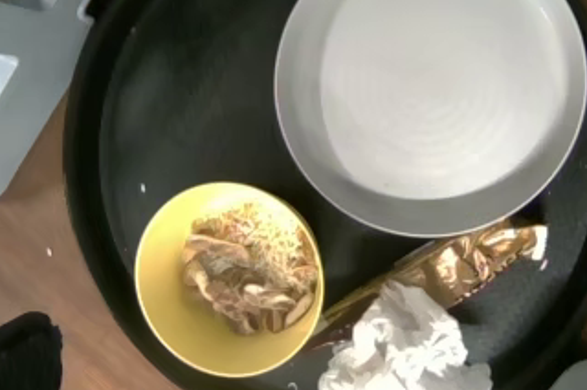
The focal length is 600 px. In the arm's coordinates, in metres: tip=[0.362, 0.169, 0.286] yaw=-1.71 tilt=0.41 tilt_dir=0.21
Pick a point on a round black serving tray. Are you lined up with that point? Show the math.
Round black serving tray: pixel (173, 130)
Going straight down, the gripper lands at: (411, 166)
Error right in the picture ≈ -0.163 m
Error up in the picture ≈ 0.021 m
Picture right, in the arm's axes = (cos(yaw), sin(yaw)) = (cos(-1.71), sin(-1.71)) = (-0.139, -0.990)
Picture up, in the arm's axes = (-sin(yaw), cos(yaw)) = (0.990, -0.139)
Move = error right × picture right + error up × picture up = -0.163 × (-0.139, -0.990) + 0.021 × (0.990, -0.139) = (0.043, 0.158) m
Target = tip + move = (0.362, 0.169) + (0.043, 0.158) = (0.405, 0.327) m
Length of the move = √(0.043² + 0.158²) = 0.164 m
Lined up (within 0.02 m)? 0.164 ≥ 0.02, so no
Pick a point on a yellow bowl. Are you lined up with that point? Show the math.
Yellow bowl: pixel (226, 354)
Going straight down, the gripper lands at: (411, 166)
Error right in the picture ≈ -0.115 m
Error up in the picture ≈ -0.121 m
Picture right, in the arm's axes = (cos(yaw), sin(yaw)) = (cos(-1.71), sin(-1.71)) = (-0.139, -0.990)
Picture up, in the arm's axes = (-sin(yaw), cos(yaw)) = (0.990, -0.139)
Move = error right × picture right + error up × picture up = -0.115 × (-0.139, -0.990) + (-0.121) × (0.990, -0.139) = (-0.104, 0.131) m
Target = tip + move = (0.362, 0.169) + (-0.104, 0.131) = (0.258, 0.300) m
Length of the move = √((-0.104)² + 0.131²) = 0.167 m
Lined up (within 0.02 m)? 0.167 ≥ 0.02, so no
